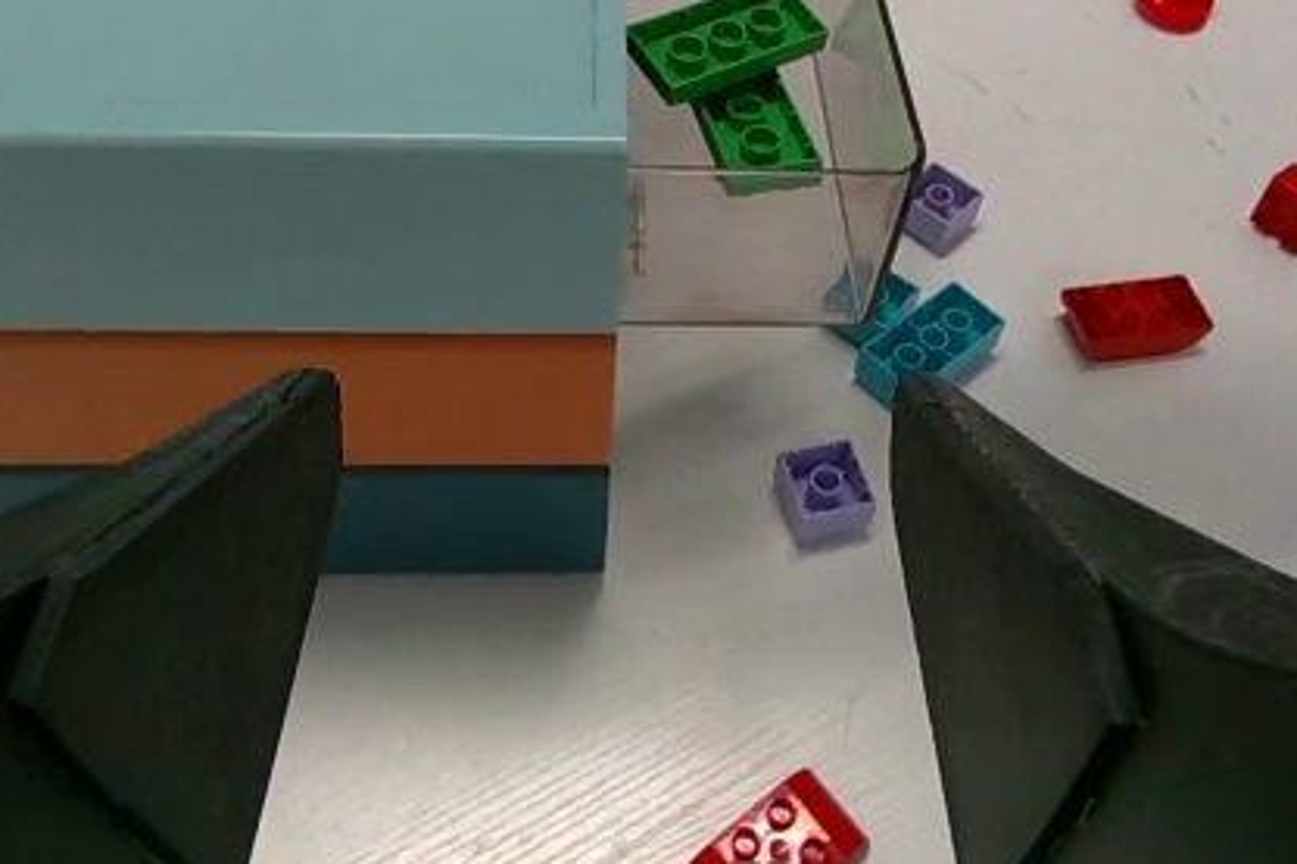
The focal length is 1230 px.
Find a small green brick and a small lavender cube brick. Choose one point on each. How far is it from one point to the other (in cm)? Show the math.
Small green brick: pixel (728, 38), depth: about 42.2 cm
Small lavender cube brick: pixel (824, 497), depth: about 49.0 cm
Offset in the image plane: about 17.6 cm
Depth offset = 49.0 - 42.2 = 6.8 cm
Straight-line distance = sqrt(offset in the image plane^2 + depth offset^2) = sqrt(17.6^2 + 6.8^2) = 18.9 cm
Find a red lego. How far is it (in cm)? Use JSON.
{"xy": [784, 856], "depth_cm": 40.1}
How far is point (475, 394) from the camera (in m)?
0.381
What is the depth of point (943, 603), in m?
0.122
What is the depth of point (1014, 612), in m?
0.098
